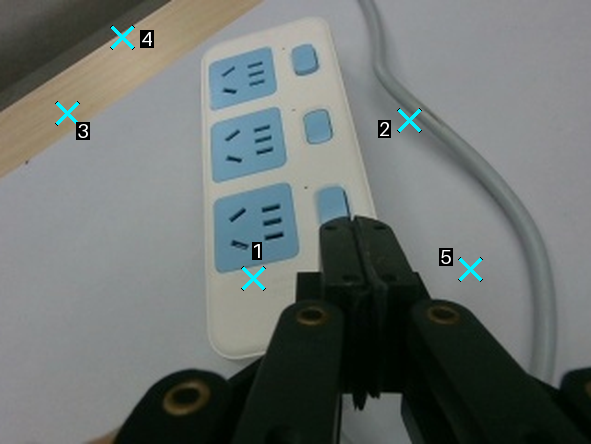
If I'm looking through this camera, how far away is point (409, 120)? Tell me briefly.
Somewhere near 20.3 cm.
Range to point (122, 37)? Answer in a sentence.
The camera is 33.4 cm from point (122, 37).
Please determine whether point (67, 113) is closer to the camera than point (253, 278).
No
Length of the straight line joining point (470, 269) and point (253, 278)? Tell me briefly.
Around 9.0 cm, point to point.
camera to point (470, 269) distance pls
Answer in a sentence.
I'd estimate 16.4 cm.
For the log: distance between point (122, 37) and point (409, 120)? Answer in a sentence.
I get 25.8 cm.
